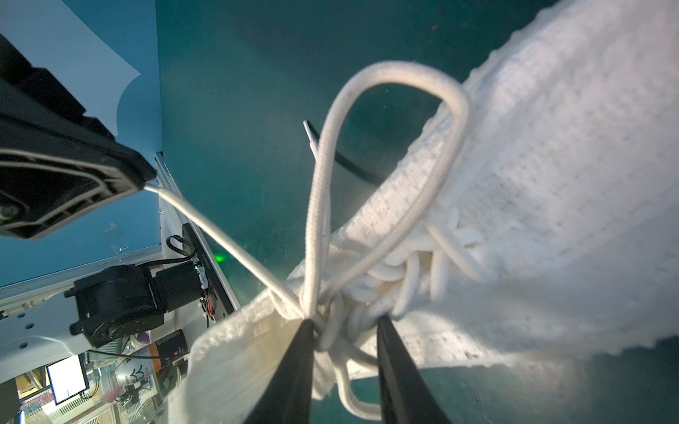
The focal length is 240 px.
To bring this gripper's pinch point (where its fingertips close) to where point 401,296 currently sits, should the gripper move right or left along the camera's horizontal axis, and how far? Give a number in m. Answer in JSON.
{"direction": "right", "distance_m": 0.022}

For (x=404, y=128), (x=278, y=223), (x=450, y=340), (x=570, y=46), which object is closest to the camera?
(x=570, y=46)

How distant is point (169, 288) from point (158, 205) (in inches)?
14.56

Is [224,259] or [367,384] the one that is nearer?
[367,384]

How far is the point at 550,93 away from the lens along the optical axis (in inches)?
2.47

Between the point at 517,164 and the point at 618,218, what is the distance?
0.026 meters

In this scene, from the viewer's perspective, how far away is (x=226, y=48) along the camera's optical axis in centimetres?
23.7

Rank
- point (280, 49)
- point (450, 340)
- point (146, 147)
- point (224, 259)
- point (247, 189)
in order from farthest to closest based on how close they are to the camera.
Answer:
point (146, 147), point (224, 259), point (247, 189), point (280, 49), point (450, 340)

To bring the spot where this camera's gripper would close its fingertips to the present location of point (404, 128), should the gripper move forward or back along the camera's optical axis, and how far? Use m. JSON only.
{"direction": "forward", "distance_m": 0.028}

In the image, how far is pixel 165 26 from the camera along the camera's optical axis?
0.358 m

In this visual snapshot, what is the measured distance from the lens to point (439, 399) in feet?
0.456

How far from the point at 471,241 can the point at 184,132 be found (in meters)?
0.443

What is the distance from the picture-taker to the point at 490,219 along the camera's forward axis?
0.252 ft

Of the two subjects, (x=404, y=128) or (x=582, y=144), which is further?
(x=404, y=128)

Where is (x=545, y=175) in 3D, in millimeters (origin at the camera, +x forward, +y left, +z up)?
(69, -59, 5)

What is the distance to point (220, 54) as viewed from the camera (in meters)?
0.248

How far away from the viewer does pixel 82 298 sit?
28.9 centimetres

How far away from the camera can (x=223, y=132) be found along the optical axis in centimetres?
27.6

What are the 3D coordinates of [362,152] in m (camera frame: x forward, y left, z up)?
(0.143, -0.012, 0.024)

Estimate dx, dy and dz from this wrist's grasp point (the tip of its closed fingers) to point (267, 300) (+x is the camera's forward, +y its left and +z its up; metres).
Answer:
(0.021, 0.035, 0.003)

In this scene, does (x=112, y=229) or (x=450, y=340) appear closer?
(x=450, y=340)

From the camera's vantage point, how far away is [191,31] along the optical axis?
0.291 m

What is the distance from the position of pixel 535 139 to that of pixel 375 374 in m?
0.077

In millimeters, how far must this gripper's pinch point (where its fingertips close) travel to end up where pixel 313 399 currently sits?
207

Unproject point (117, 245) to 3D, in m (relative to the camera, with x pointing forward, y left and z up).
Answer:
(0.622, 0.587, -0.124)

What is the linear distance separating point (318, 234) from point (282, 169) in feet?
0.411

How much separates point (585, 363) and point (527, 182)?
3.05 inches
